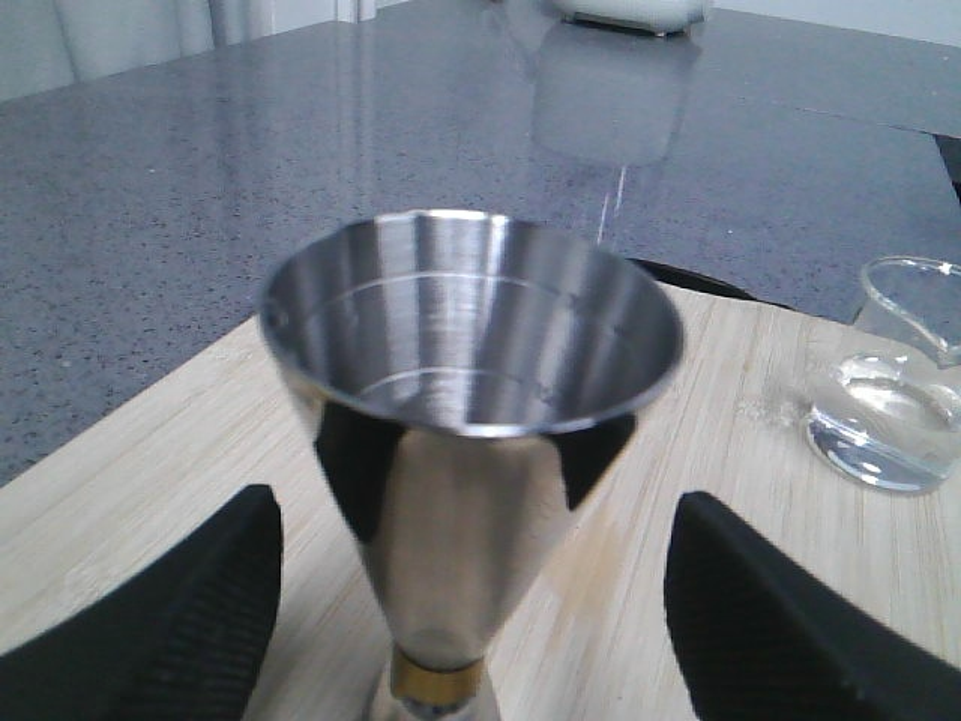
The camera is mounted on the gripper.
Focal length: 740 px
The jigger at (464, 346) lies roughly 0.033 meters from the fingertips.
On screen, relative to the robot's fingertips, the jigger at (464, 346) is higher.
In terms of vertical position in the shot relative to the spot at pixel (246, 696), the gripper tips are further up.
